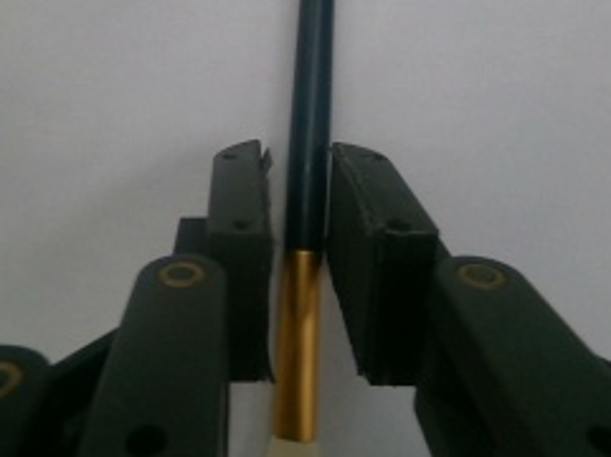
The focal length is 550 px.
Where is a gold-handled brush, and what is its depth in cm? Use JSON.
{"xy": [305, 234], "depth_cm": 9.6}
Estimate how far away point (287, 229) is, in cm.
9.7
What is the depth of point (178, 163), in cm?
11.3
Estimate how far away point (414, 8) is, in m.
0.12
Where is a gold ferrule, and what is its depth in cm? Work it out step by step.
Location: (297, 305)
Endpoints: (293, 440), (301, 252)
Span in pixels = sqrt((301 - 293)^2 + (440 - 252)^2) = 188 px
Real span ≈ 3.1 cm
Distance = focal length * real span / span in pixels = 550 * 3.1 / 188 = 9.1 cm
